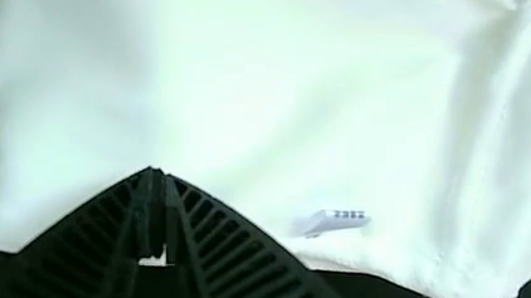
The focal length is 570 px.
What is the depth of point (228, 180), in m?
0.148
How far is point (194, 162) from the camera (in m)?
0.148
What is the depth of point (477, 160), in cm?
15.1
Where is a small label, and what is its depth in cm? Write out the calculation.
Pixel: (332, 220)
Edges: (292, 229), (365, 213)
Span in the image = sqrt((365 - 292)**2 + (229 - 213)**2) = 75 px
Actual span ~ 2.1 cm
Depth = focal length * actual span / span in the image = 570 * 2.1 / 75 = 16.0 cm
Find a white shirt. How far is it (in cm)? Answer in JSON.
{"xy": [286, 54], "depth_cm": 14.7}
